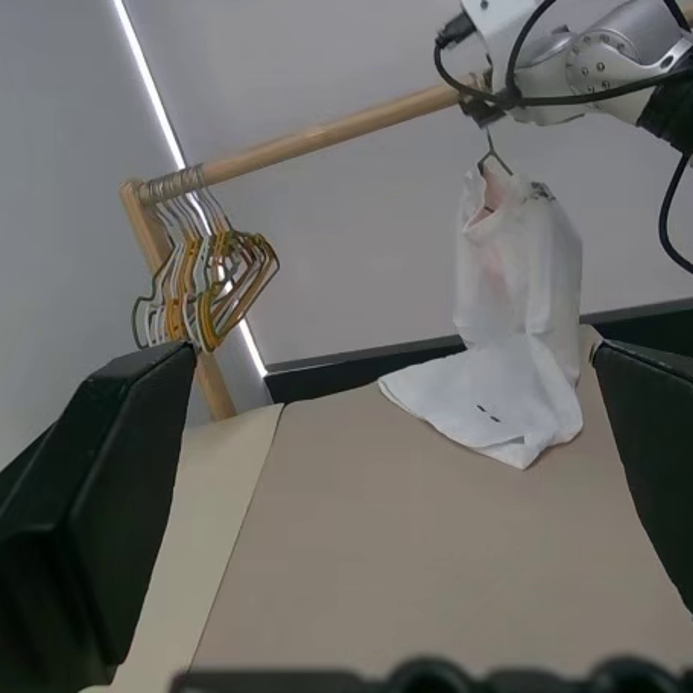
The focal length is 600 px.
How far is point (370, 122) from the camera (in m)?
0.680
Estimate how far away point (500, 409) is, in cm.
59.8
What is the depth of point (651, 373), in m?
0.088
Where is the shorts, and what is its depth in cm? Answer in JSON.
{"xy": [515, 268], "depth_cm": 59.1}
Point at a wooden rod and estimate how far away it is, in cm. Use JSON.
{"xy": [353, 116], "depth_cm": 68.2}
